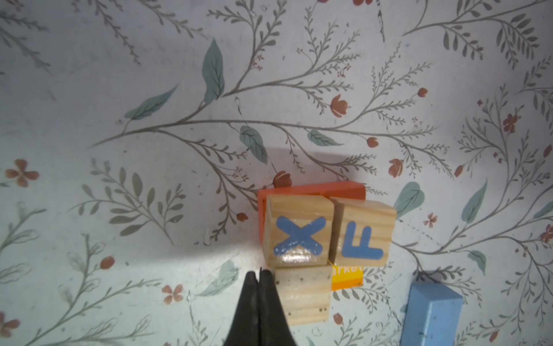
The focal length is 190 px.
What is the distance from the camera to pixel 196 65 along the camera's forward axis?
9.9cm

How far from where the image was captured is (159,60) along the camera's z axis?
0.314ft

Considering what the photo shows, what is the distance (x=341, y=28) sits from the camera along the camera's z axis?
109 mm

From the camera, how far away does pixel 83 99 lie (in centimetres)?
9.3

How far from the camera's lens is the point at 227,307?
121mm

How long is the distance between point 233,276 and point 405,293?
13.1 centimetres

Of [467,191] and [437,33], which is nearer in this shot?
[437,33]

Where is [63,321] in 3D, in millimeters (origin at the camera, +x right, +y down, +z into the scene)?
(-107, 77, 105)

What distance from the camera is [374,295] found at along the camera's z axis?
0.14 metres

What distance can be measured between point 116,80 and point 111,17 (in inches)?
1.02

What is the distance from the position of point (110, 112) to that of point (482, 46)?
0.741 feet

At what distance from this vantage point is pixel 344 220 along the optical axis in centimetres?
9.2

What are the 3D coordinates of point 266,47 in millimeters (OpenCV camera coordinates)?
(3, -62, 104)

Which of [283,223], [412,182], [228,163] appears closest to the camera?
[283,223]

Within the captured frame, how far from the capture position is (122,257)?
0.11m

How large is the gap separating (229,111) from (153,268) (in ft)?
0.30

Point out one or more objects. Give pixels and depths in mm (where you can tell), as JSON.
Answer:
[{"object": "plain wood cube", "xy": [301, 295], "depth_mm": 94}, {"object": "flat orange block", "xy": [311, 190]}]

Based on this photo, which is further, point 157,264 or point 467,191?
point 467,191
